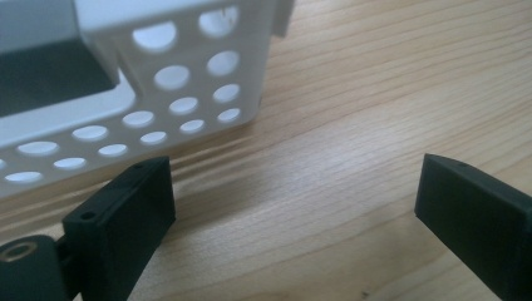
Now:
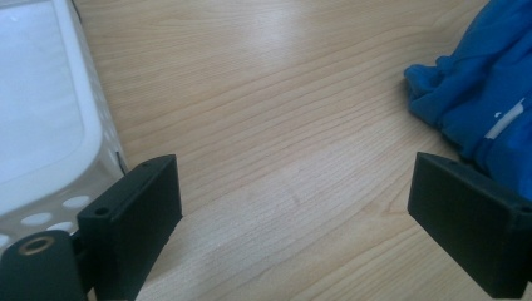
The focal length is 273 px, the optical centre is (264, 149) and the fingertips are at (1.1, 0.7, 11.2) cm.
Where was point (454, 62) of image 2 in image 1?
out of view
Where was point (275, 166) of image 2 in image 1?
[417, 86]
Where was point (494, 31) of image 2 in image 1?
out of view
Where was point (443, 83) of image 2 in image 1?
out of view
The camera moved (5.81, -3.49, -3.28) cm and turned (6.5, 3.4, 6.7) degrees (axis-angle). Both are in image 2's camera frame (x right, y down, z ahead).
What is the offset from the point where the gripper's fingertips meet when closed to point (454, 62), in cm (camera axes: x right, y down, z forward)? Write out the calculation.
Same point in image 1: out of view, so can't triangulate
Depth ~ 17.4 cm
Right of the camera ~ 12.3 cm
Down from the camera ~ -5.7 cm
From the fingertips = (right, down, depth) - fingertips = (12.3, -5.7, 17.4) - (1.1, 0.7, 11.2) = (11.2, -6.4, 6.2) cm
Is that point where the fingertips would close? no
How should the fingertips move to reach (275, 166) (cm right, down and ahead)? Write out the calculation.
Same point in image 1: (417, 86)
Lens distortion: small
Corrected for the turn = (417, 86) rotated by (-6.5, -3.4, -6.7) degrees = (387, 104)
Disparity in x = 387 - 275 = 112 px
Pixels from centre = 387 - 264 = 123 px
Depth = (focal length * move right - pixels from centre * move ahead) / disparity = (273 * 5.81 - 123 * (-3.28)) / 112 = (1586.13 - (-403.44)) / 112 = 1989.57 / 112 = 17.8 cm
Right of the camera = (x - centre x) * depth / focal length = (275 - 264) * 17.8 / 273 = 0.7 cm
Down from the camera = (y - centre y) * depth / focal length = (166 - 149) * 17.8 / 273 = 1.1 cm
From the fingertips = (right, down, depth) - fingertips = (0.7, 1.1, 17.8) - (1.1, 0.7, 11.2) = (-0.4, 0.4, 6.6) cm
Is that point where the fingertips would close? no
